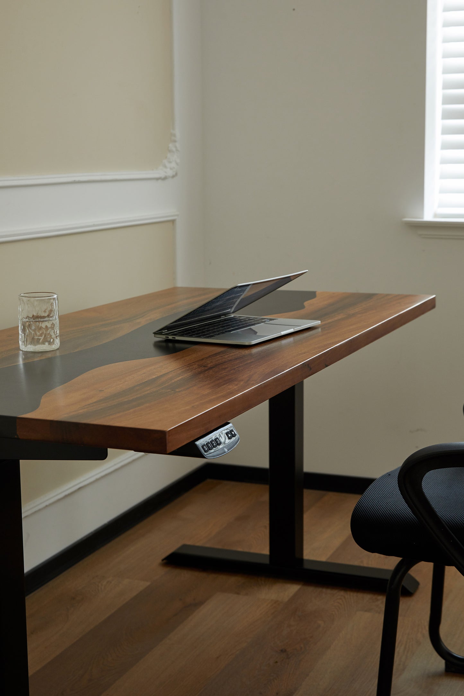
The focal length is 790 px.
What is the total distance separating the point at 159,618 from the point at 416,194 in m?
1.70

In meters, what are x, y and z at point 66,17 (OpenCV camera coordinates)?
(-0.47, -0.94, 2.26)

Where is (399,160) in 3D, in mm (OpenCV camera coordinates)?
(606, -676, 2850)

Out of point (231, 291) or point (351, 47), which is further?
point (351, 47)

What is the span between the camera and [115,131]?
2531mm

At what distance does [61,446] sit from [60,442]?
0.29 ft

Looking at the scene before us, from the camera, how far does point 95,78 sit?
2.41 m

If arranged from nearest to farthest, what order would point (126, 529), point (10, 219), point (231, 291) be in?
point (231, 291) < point (10, 219) < point (126, 529)

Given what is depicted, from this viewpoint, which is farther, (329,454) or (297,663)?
(329,454)

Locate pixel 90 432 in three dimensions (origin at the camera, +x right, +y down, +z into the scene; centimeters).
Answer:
(-19, 11, 107)

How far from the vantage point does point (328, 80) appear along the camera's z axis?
289 cm

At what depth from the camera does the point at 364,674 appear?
6.07 ft

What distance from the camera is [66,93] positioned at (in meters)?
2.28

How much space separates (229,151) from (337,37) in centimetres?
58

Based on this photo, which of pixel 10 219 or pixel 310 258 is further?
pixel 310 258

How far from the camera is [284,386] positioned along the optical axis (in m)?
1.34

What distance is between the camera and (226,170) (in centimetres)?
311

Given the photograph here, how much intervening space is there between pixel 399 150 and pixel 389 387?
871 mm

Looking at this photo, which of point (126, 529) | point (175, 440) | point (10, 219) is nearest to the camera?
point (175, 440)

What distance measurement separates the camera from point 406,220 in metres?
2.84

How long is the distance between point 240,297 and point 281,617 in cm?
94

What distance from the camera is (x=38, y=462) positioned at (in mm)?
2287

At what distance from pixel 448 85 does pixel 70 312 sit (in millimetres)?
1613
